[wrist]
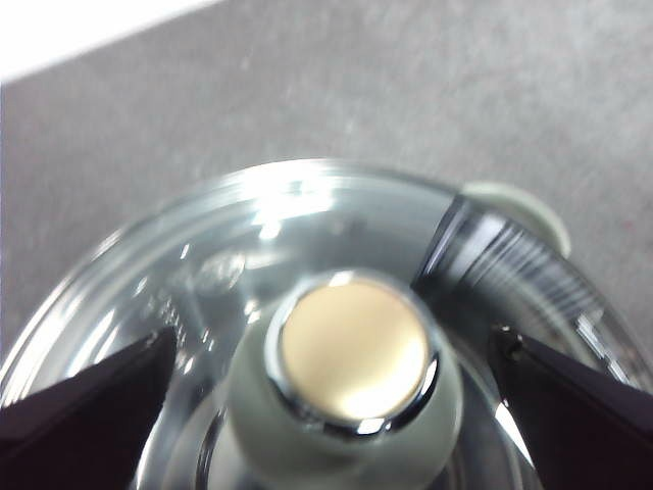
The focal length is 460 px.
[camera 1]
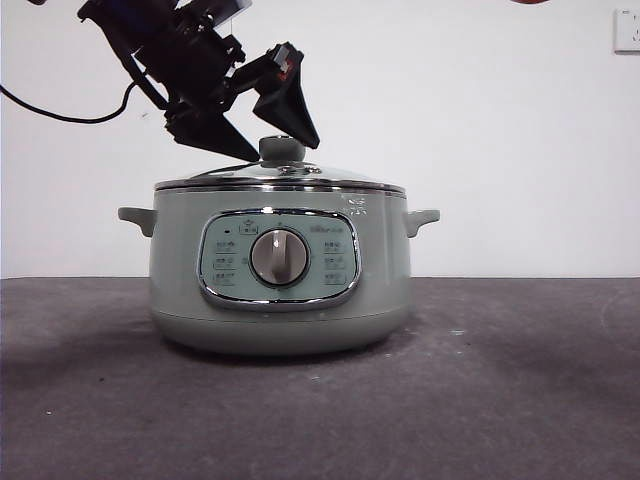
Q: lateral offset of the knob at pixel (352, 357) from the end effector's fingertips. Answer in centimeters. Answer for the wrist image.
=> 0.5 to the right
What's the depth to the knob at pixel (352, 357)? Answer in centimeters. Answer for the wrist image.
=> 12.8
